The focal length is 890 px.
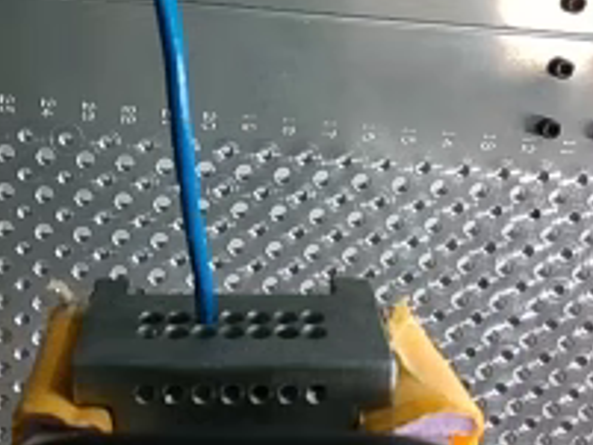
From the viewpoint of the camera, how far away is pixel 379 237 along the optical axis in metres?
0.47

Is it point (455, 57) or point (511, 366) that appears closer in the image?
point (455, 57)

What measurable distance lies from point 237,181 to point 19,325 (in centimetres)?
14.0

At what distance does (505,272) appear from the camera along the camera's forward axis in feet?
1.57

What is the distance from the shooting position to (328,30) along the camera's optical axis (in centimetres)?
42.8

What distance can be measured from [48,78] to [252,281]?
0.483 feet

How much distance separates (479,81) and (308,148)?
89mm

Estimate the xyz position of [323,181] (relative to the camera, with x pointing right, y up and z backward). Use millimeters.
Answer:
(13, 21, -456)

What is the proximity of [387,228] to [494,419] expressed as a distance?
132 millimetres

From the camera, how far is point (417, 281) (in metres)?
0.47

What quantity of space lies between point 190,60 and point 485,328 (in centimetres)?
21.2

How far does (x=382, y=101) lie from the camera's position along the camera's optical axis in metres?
0.44

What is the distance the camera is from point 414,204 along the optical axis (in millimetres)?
464

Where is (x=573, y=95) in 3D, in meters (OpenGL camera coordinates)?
(0.135, 0.062, -0.450)

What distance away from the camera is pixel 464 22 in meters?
0.43

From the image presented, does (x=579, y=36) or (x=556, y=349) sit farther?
(x=556, y=349)

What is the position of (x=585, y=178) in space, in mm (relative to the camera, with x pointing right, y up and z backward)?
(145, 22, -465)

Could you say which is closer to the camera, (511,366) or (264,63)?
(264,63)

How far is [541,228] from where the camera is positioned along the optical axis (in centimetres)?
47.1

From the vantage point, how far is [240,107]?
1.431 ft

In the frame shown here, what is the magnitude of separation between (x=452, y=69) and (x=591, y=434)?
22.4 cm
